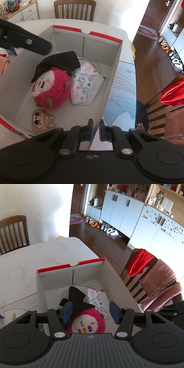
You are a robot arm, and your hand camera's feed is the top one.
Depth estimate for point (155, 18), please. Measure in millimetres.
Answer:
1920 millimetres.
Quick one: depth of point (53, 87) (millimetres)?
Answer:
186 millimetres.
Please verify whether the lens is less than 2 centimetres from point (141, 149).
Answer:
No.
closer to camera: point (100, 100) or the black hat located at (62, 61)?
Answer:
The black hat located at (62, 61).
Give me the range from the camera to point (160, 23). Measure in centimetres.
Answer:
199 centimetres.
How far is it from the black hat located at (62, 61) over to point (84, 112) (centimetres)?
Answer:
13 centimetres.
